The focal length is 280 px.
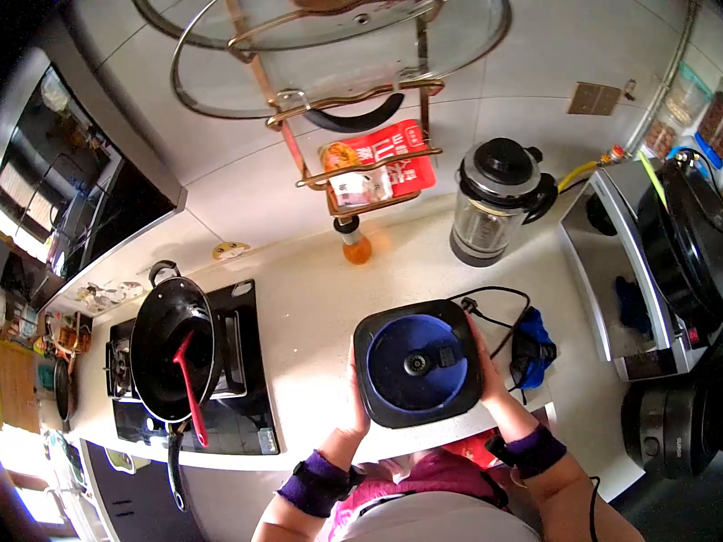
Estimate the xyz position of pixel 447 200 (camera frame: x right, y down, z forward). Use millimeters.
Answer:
(214, -180, 667)

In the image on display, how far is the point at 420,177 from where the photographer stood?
441 millimetres

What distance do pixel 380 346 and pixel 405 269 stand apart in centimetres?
29.4

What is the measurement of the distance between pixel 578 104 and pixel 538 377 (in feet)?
1.978

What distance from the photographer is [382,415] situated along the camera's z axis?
0.343 m

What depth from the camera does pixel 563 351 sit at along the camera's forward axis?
1.638 ft

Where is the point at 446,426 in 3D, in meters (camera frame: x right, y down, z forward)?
(0.172, 0.328, 0.499)

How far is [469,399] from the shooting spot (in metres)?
0.332

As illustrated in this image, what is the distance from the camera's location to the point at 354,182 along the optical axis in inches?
16.73

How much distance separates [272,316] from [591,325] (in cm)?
78.1

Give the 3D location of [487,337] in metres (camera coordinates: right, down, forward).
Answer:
(0.273, 0.145, 0.551)

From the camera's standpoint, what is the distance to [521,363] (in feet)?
1.611

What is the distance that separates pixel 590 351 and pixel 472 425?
330mm

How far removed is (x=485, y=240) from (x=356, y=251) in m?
0.294

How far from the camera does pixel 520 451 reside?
30.6cm

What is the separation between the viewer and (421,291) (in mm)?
611

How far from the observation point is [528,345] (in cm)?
49.9
